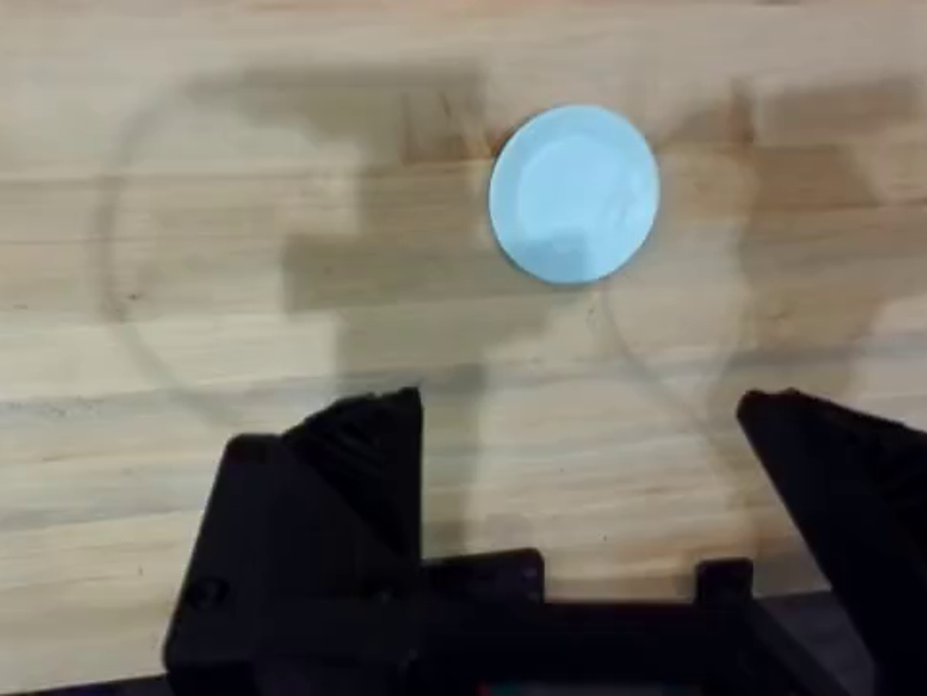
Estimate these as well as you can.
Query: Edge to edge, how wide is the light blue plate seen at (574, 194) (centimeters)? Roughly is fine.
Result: 12 cm
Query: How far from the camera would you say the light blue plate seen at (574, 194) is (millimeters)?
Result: 461 mm
